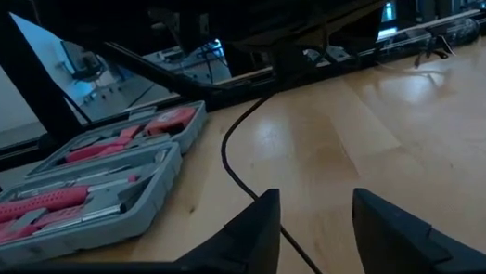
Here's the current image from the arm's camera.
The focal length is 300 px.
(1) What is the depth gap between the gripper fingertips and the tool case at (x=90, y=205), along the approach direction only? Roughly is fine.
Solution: 12 centimeters more.
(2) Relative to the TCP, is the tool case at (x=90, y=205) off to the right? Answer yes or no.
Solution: No
